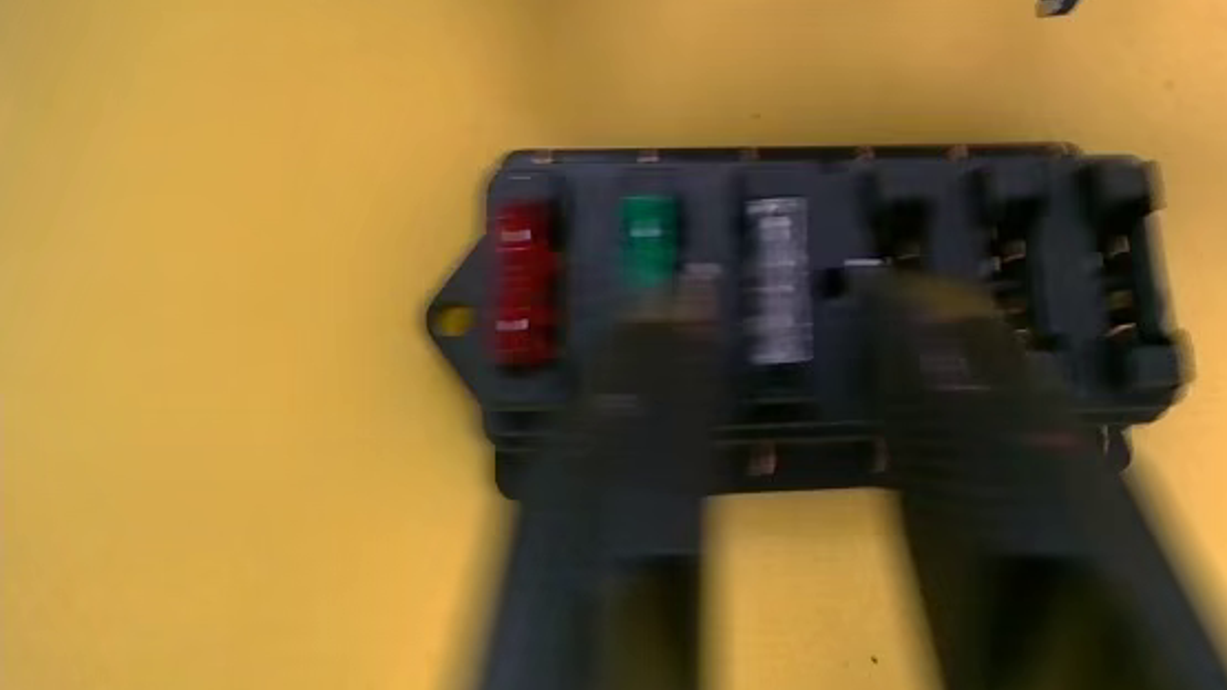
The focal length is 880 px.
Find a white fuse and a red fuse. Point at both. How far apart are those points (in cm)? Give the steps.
White fuse: at (774, 279), depth ≈ 11.1 cm
Red fuse: at (522, 288), depth ≈ 10.8 cm
Offset in the image plane ≈ 3.1 cm
Depth offset = 11.1 − 10.8 = 0.3 cm
Straight-line distance = √(offset in the image plane² + depth offset²) = √(3.1² + 0.3²) = 3.1 cm
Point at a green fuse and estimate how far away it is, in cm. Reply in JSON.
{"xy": [648, 235], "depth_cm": 11.0}
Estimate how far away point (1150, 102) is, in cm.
14.9
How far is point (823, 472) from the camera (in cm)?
12.3
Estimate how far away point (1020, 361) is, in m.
0.080
